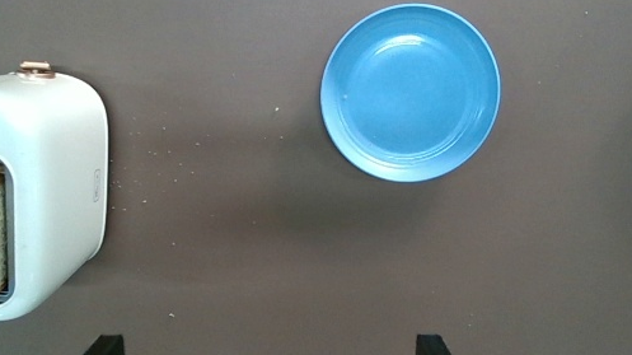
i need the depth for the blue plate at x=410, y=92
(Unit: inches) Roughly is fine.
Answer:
It's 22 inches away.
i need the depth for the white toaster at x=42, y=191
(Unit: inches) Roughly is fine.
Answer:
It's 17 inches away.
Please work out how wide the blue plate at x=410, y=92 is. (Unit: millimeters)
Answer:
Something like 198 millimeters.
